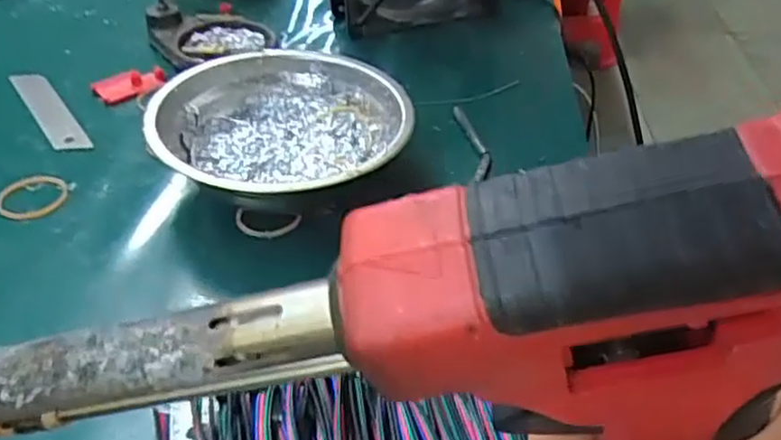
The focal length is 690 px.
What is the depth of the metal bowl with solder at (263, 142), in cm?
35.9
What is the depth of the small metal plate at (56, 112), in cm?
41.8
